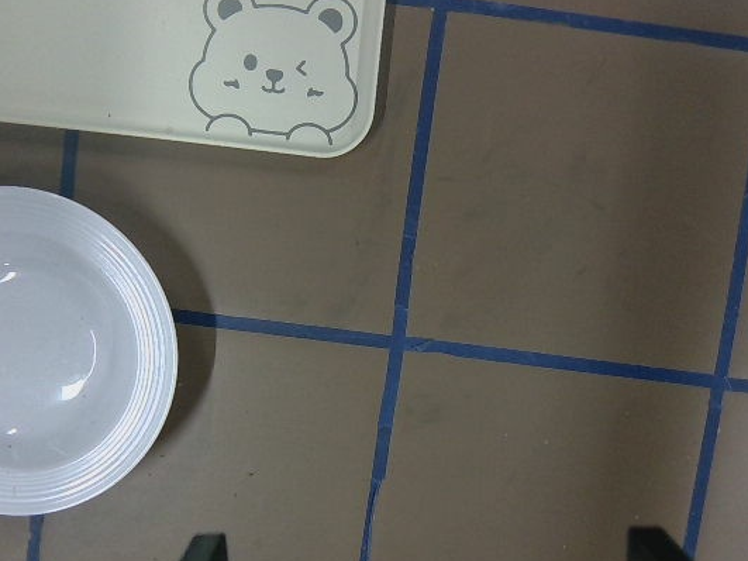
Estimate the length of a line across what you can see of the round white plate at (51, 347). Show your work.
Real size ≈ 21.6 cm
Opposite edges: (49, 193), (49, 510)
Size in the image = 510 − 193 = 317 px
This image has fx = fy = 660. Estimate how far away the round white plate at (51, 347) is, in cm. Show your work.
Distance from the camera = focal length × real size ÷ size in the image = 660 × 21.6 ÷ 317 = 45.0 cm
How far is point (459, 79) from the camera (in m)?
0.46
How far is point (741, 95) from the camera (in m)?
0.46
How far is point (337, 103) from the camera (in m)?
0.45
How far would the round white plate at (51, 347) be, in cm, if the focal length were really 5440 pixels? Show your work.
Distance from the camera = focal length × real size ÷ size in the image = 5440 × 21.6 ÷ 317 = 370.7 cm
